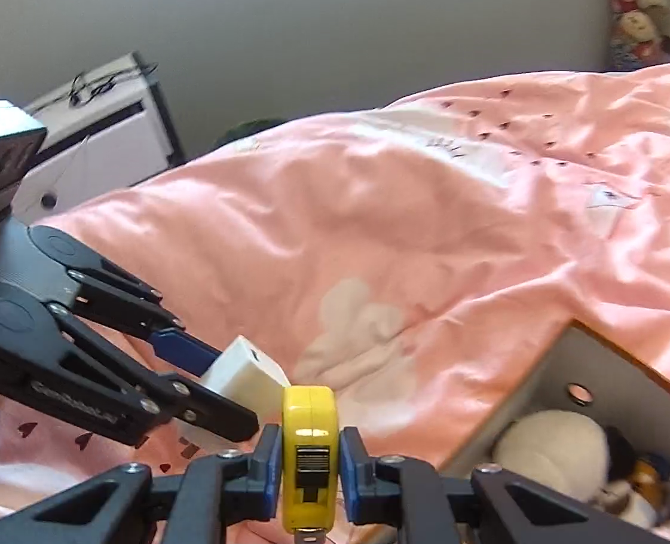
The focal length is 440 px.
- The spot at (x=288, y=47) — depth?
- 53.9 inches
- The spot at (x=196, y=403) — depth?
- 6.3 inches
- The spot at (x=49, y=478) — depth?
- 9.1 inches
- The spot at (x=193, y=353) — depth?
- 8.2 inches
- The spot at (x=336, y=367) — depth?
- 14.8 inches
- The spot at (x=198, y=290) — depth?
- 13.6 inches
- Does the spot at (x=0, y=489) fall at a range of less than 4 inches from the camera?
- no
